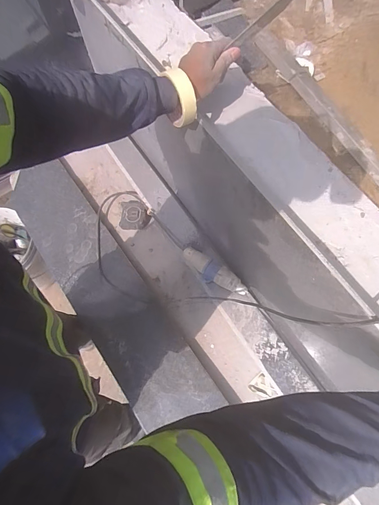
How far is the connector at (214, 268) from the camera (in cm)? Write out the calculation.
Edge pixels: (182, 254), (248, 293)
True size ≈ 20.4 cm
Size in the image = √((248 - 182)² + (293 - 254)²) = 77 px
Focal length ≈ 300 px
Distance = focal length × true size / size in the image = 300 × 20.4 / 77 = 79.5 cm
